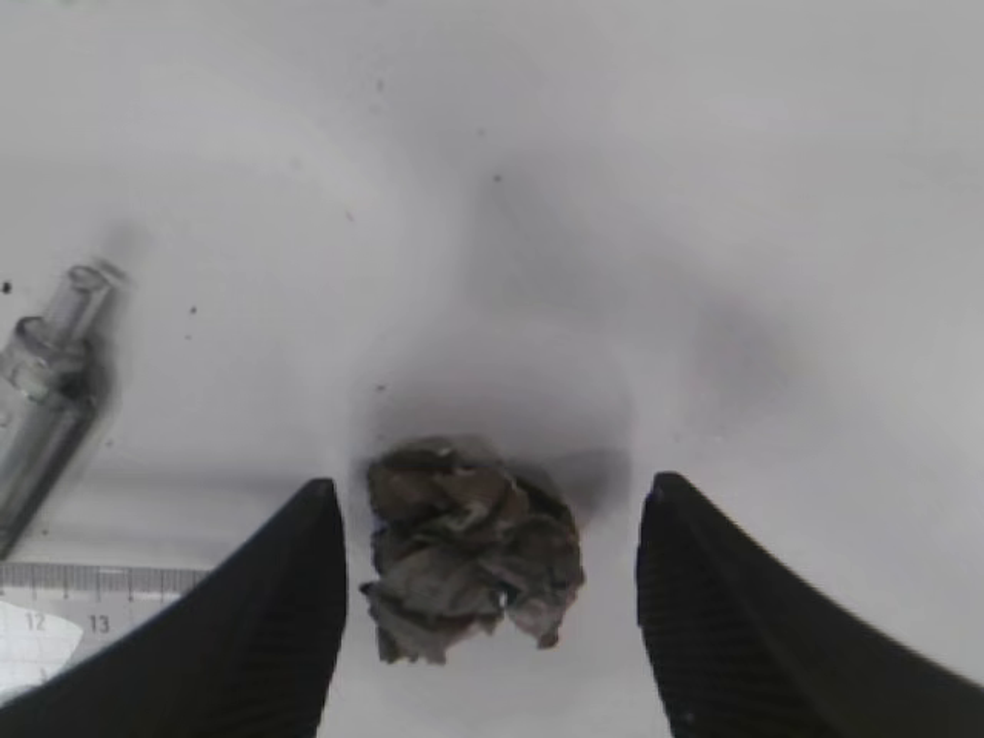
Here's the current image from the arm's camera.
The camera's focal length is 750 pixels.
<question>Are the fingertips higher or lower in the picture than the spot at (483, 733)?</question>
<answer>higher</answer>
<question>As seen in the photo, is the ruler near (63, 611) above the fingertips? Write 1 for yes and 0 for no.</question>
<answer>0</answer>
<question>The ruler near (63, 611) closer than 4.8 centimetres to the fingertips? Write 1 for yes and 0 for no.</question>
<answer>0</answer>
